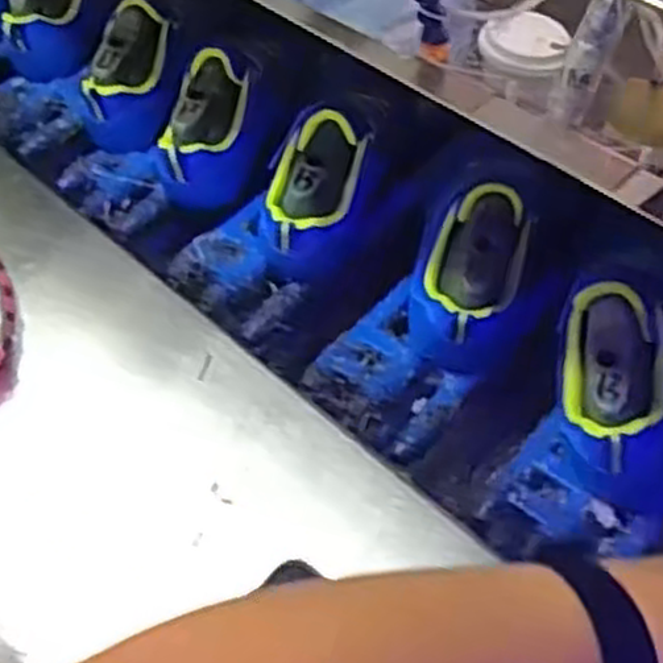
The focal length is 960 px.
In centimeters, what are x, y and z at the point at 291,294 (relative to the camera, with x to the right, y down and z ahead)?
(-2.8, -2.8, 70.8)

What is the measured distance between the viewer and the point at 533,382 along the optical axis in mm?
626

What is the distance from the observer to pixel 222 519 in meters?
0.562

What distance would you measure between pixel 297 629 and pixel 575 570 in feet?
0.397

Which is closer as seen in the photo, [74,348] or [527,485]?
[527,485]

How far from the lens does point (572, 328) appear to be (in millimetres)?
573

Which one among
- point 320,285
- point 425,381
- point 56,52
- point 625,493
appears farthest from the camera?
point 56,52

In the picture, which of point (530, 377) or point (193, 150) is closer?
point (530, 377)

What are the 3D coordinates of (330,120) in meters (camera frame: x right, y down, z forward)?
(-0.001, -0.151, 0.673)

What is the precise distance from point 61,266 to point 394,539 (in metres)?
0.318

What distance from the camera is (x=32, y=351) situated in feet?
2.159

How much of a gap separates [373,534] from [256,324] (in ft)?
0.647

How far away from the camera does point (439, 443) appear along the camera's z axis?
621 millimetres

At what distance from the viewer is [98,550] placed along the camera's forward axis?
556mm

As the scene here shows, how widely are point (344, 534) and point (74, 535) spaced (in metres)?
0.149

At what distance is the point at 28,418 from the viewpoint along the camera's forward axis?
2.058 feet

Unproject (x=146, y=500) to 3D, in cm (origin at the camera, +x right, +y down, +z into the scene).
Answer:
(-10.4, 9.3, 57.6)

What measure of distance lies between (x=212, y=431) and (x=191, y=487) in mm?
37

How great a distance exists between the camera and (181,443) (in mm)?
598

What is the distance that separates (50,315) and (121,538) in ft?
0.610

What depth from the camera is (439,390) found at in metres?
0.638

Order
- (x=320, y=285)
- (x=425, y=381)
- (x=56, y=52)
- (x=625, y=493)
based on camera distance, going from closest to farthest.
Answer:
(x=625, y=493) < (x=425, y=381) < (x=320, y=285) < (x=56, y=52)

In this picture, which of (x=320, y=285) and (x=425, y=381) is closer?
(x=425, y=381)
